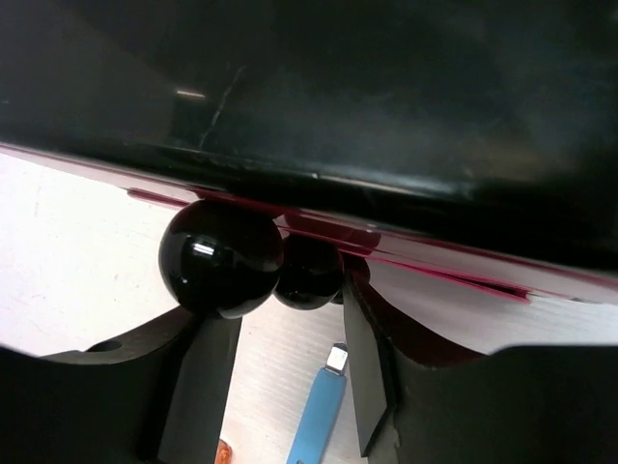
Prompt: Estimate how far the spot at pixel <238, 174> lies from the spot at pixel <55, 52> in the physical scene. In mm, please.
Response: 50

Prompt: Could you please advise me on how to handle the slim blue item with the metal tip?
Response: Please grip it gently by its blue body and avoid pressing on or bending the metal tip.

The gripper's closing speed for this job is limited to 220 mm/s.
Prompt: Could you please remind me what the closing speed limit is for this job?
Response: The closing speed limit is 220 mm/s.

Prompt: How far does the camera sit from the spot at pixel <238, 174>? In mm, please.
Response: 62

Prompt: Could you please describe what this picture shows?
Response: Two black gripper fingers reach over a pale surface, with a large glossy black object across the top, shiny black balls beneath it, and a slim blue item with a metal tip lying nearby.

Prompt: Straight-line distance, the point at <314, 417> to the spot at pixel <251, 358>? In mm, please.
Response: 56

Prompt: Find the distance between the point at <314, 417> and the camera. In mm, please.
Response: 229

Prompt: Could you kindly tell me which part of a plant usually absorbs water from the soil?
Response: The roots usually absorb water from the soil.

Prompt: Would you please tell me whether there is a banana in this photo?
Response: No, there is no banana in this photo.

